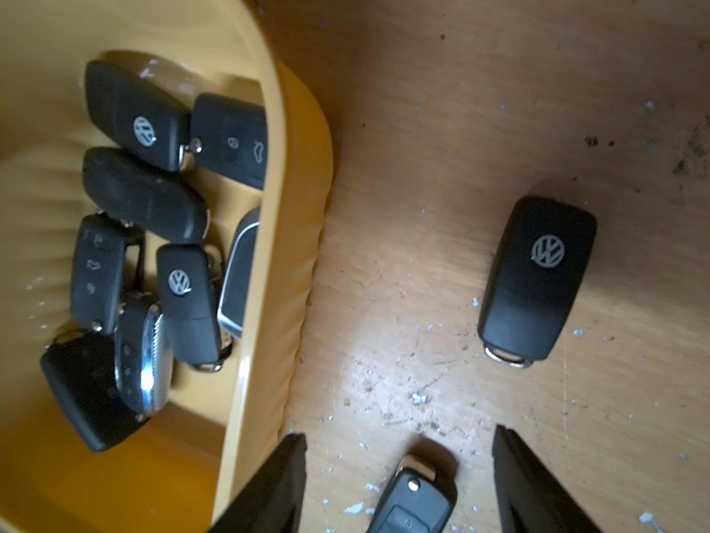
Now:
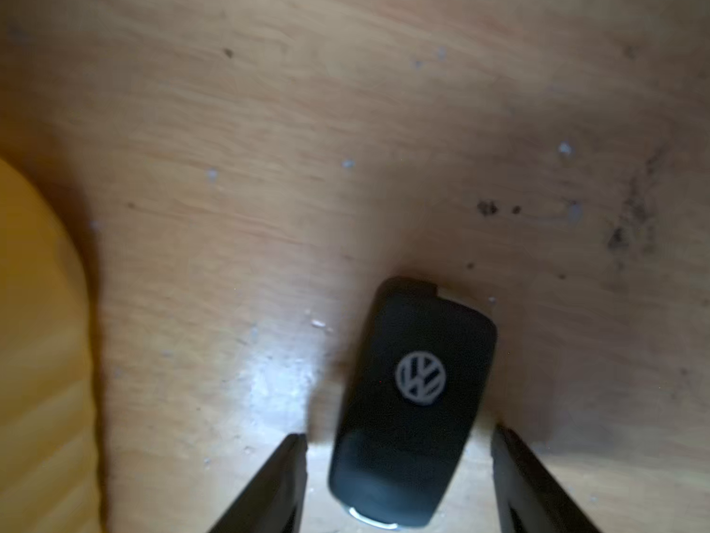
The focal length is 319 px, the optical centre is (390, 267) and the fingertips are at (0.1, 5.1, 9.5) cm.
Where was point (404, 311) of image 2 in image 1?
[538, 207]
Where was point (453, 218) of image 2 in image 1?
[566, 146]
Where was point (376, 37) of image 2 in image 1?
[535, 31]
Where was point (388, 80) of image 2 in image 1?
[538, 57]
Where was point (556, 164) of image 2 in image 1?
[642, 114]
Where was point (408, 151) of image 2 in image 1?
[544, 101]
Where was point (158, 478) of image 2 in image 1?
[338, 307]
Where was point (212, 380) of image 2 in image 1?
[388, 242]
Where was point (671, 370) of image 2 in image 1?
out of view
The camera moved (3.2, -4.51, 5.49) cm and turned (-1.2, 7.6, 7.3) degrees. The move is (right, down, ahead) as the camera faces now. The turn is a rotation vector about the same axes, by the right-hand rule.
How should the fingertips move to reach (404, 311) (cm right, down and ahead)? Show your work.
Match in image 1: (538, 207)
Lens distortion: small, but non-square pixels can throw off triangulation
Depth ≈ 7.7 cm
Right of the camera = (x - centre x) · depth / focal length = (404 - 390) · 7.7 / 319 = 0.3 cm
Down from the camera = (y - centre y) · depth / focal length = (311 - 267) · 7.7 / 319 = 1.1 cm
From the fingertips = (right, down, depth) - fingertips = (0.3, 1.1, 7.7) - (0.1, 5.1, 9.5) = (0.2, -4.0, -1.8) cm
If I closed now, would that point be between the fingertips? no
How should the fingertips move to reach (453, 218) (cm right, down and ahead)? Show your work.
Match in image 1: (566, 146)
Lens distortion: small, but non-square pixels can throw off triangulation
Depth ≈ 8.4 cm
Right of the camera = (x - centre x) · depth / focal length = (453 - 390) · 8.4 / 319 = 1.7 cm
Down from the camera = (y - centre y) · depth / focal length = (218 - 267) · 8.4 / 319 = -1.3 cm
From the fingertips = (right, down, depth) - fingertips = (1.7, -1.3, 8.4) - (0.1, 5.1, 9.5) = (1.6, -6.4, -1.1) cm
If I closed now, would that point be between the fingertips? no
